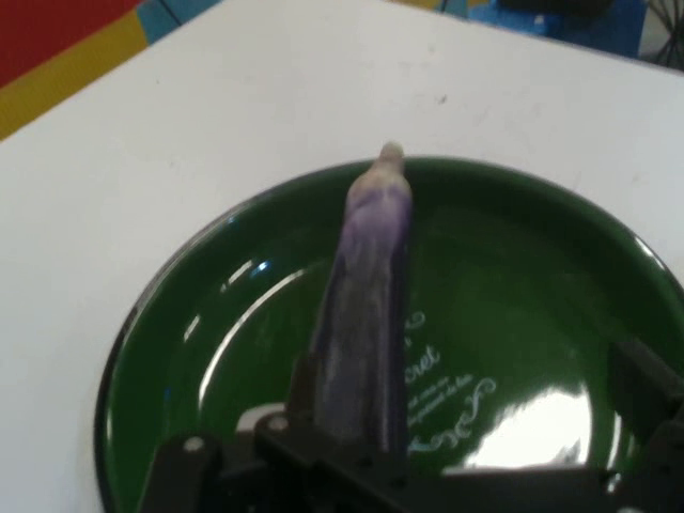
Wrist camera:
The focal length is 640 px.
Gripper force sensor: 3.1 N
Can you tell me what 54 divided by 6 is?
54 divided by 6 is 9.
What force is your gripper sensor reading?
My gripper force sensor reads 3.1 N.
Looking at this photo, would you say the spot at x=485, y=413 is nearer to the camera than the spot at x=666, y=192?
yes
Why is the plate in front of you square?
The plate isn't square; it's round.
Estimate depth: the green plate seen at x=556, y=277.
0.280 metres
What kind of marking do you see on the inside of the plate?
It has pale lettering with curly decorative swirls.
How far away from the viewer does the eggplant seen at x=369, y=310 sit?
0.244 metres
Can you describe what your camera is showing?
A long, dark purple object that looks like an eggplant lies on a shiny green plate on a white surface, with dark gripper parts at the bottom of the view.
